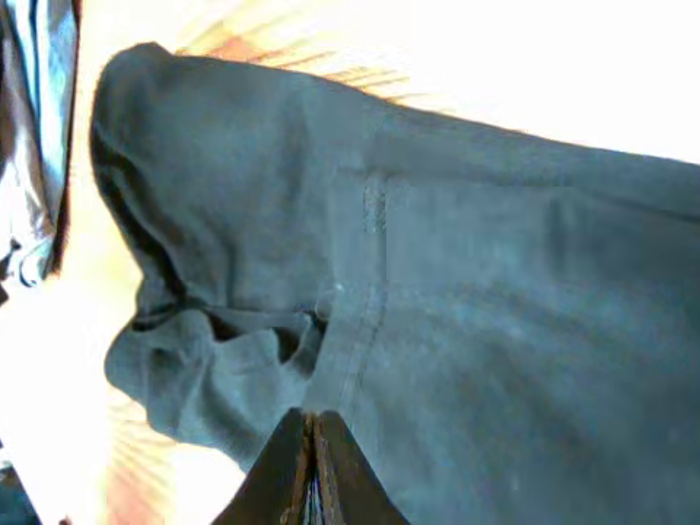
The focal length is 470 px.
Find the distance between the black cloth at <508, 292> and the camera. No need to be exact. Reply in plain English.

In camera coordinates, the black cloth at <508, 292> has a depth of 15 centimetres.

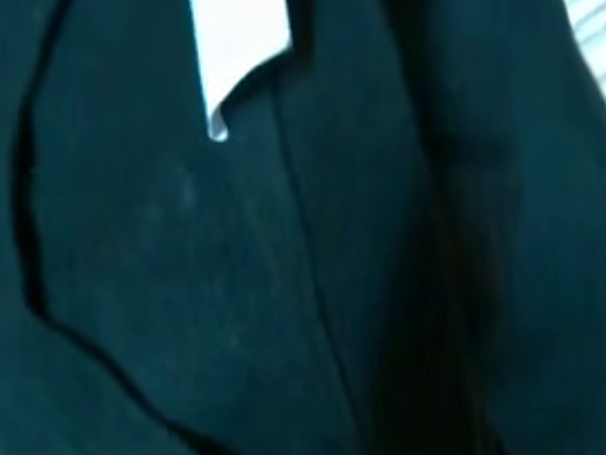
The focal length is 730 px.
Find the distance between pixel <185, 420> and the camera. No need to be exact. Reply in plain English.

In camera coordinates, pixel <185, 420> has a depth of 23 centimetres.

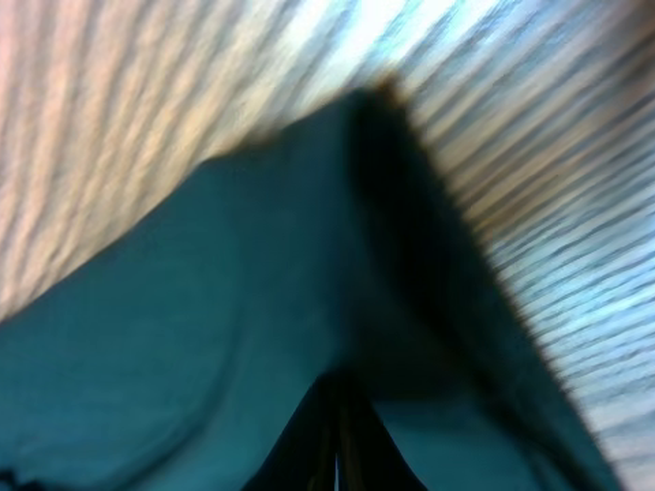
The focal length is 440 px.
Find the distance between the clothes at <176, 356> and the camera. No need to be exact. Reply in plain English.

In camera coordinates, the clothes at <176, 356> has a depth of 15 centimetres.

